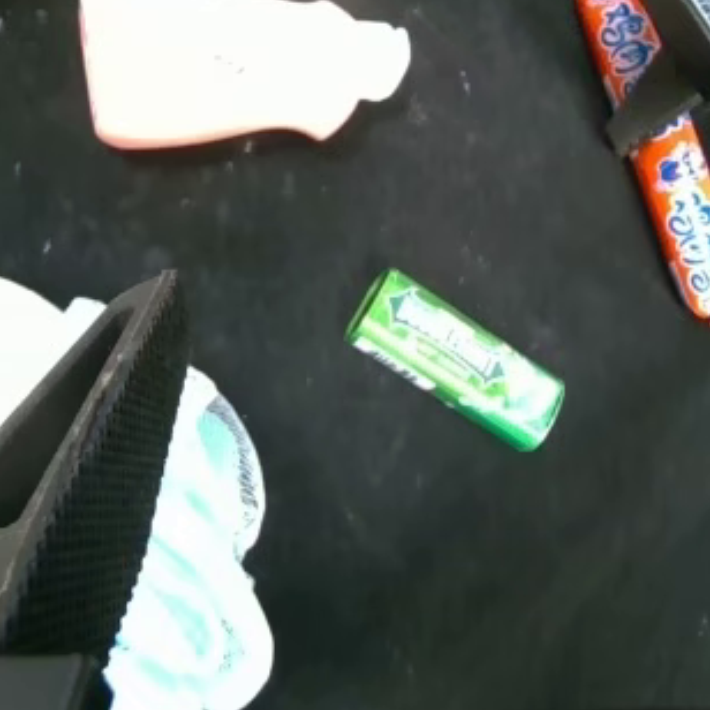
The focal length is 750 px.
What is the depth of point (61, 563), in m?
0.073
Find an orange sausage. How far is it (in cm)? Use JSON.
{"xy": [671, 167], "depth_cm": 32.4}
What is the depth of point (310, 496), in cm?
24.7
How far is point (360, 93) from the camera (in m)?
0.274
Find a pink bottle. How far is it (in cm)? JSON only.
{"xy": [215, 63], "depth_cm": 24.3}
